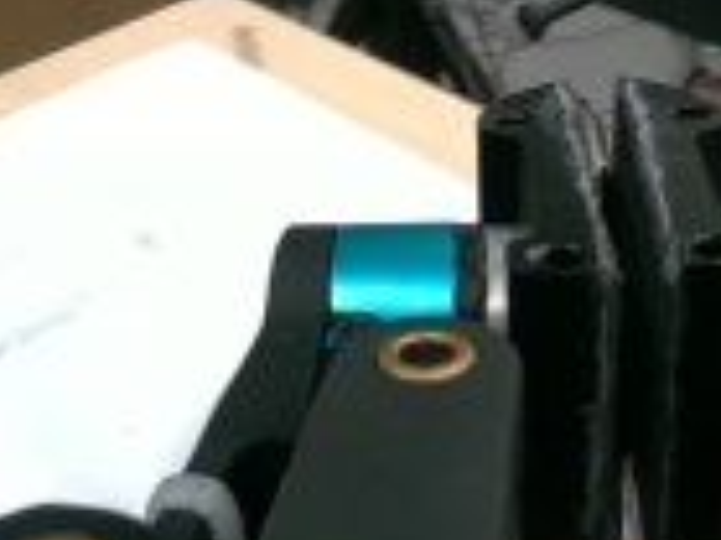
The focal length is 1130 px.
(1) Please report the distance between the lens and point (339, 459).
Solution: I'd estimate 7 cm.
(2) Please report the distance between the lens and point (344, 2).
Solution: I'd estimate 155 cm.
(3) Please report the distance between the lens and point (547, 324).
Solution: I'd estimate 8 cm.
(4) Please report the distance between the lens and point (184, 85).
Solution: I'd estimate 66 cm.
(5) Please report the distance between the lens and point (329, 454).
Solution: I'd estimate 7 cm.
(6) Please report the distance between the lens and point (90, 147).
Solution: I'd estimate 61 cm.
